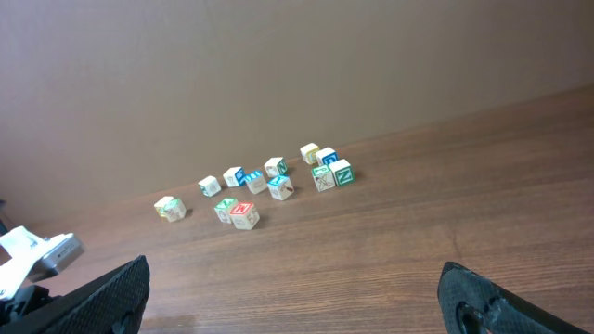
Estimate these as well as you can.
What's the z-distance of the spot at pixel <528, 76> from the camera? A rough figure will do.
approximately 523 mm

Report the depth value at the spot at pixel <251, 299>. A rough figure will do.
approximately 339 mm

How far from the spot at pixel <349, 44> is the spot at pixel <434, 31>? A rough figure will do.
approximately 144 mm

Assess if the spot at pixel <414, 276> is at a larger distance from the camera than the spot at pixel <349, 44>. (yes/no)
no

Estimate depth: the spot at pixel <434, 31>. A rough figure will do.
approximately 509 mm

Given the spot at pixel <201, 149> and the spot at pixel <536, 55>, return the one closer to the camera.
the spot at pixel <536, 55>

